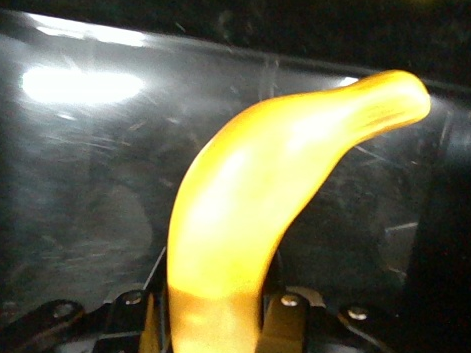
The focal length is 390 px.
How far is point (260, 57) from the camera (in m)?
0.185
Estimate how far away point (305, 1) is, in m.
0.142
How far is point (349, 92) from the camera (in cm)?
12.3
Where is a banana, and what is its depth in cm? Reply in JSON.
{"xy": [252, 179], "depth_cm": 11.3}
